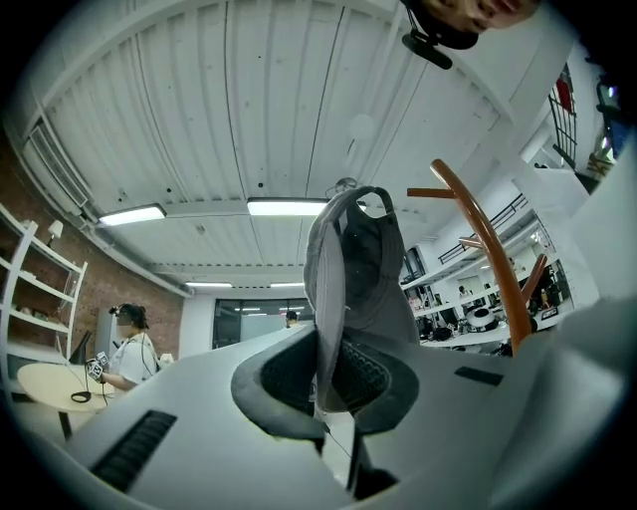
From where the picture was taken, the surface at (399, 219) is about 203.7 centimetres away.
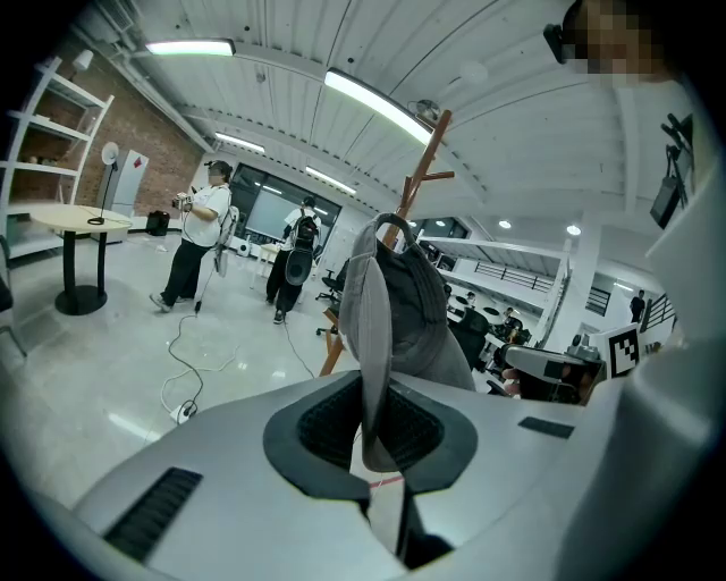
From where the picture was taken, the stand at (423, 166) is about 41.7 centimetres away.
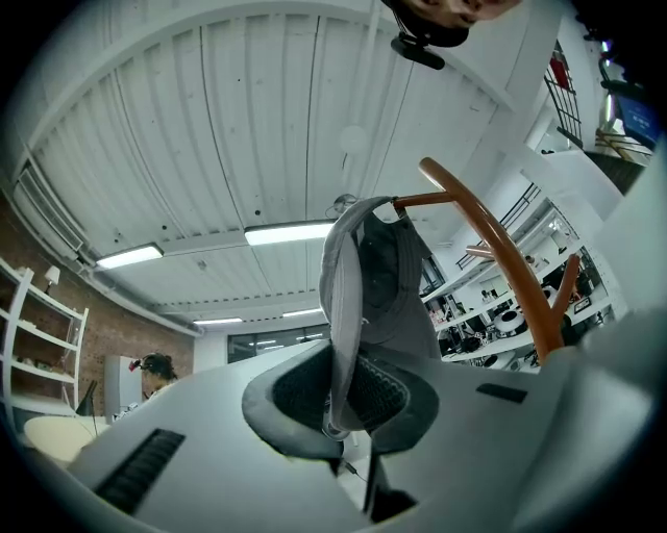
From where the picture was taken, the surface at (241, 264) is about 217.6 centimetres away.
